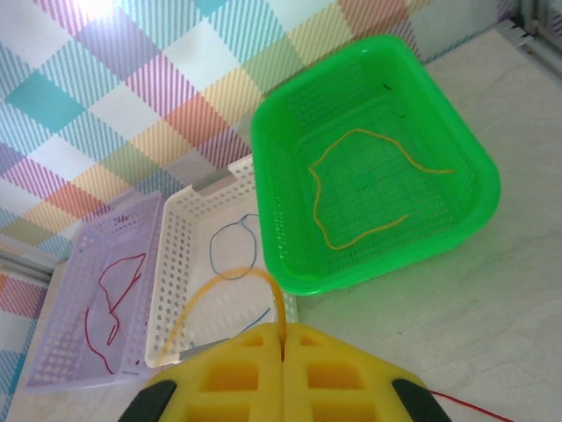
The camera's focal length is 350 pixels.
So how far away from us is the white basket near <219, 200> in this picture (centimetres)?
63.5 cm

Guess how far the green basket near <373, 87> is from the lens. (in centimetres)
57.9 cm

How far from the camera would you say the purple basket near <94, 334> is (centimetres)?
68.1 cm

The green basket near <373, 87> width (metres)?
0.265 m

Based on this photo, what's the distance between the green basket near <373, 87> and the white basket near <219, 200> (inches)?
13.0 in

